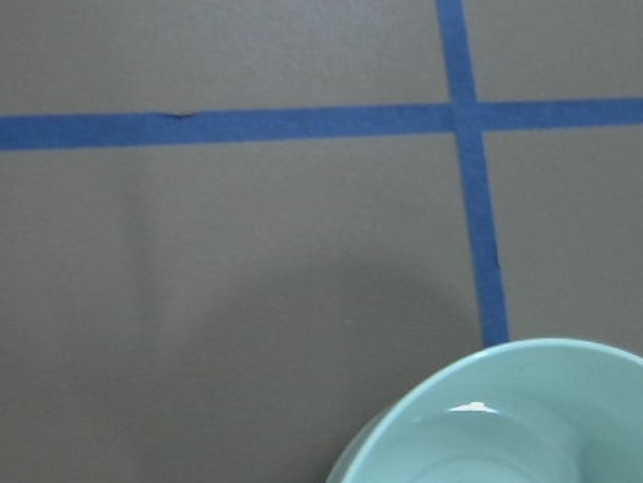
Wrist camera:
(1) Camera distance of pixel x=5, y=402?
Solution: 17.8 cm
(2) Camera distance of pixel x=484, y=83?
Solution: 23.2 cm
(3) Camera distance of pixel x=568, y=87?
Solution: 24.3 cm
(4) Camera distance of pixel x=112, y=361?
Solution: 18.5 cm
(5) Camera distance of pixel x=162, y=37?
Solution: 20.0 cm
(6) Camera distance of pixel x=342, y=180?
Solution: 21.3 cm
